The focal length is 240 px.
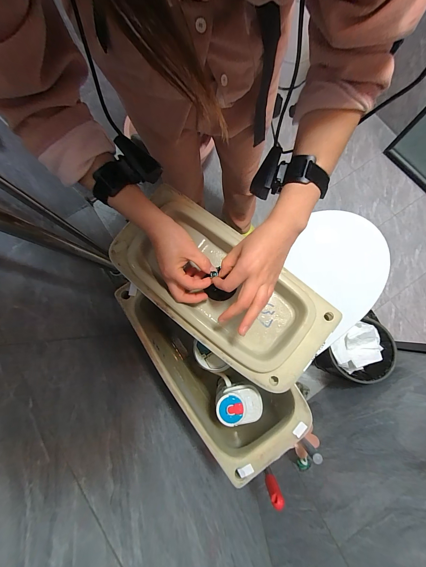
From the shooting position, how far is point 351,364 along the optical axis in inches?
34.37

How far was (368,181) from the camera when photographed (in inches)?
50.54

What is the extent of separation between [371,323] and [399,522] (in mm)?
586

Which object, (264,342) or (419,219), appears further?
(419,219)

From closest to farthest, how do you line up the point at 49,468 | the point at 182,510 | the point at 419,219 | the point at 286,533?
1. the point at 49,468
2. the point at 182,510
3. the point at 286,533
4. the point at 419,219

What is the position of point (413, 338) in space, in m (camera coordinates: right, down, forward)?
(0.936, 0.259, 1.126)

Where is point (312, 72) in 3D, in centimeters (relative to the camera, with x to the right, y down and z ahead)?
(12.7, -26.9, 30.6)

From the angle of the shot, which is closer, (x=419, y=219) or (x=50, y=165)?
(x=50, y=165)

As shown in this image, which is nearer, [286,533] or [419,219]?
[286,533]

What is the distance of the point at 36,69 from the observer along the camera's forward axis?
245mm

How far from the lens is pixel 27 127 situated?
0.283 m

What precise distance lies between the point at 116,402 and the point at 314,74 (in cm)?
53.2

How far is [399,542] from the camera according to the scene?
1.392 ft

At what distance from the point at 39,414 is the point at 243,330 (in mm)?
239

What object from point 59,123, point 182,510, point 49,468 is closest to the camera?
point 49,468

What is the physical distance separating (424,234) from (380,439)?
42.81 inches

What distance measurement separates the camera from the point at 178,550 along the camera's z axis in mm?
296

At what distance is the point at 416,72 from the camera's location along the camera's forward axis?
96.2 cm

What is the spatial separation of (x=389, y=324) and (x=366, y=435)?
0.642 meters

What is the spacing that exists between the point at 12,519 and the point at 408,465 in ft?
2.403

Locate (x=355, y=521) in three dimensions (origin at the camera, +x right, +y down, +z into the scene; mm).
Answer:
(295, 495, 500)

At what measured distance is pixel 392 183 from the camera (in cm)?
129.1

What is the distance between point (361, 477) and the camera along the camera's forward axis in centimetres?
58.7
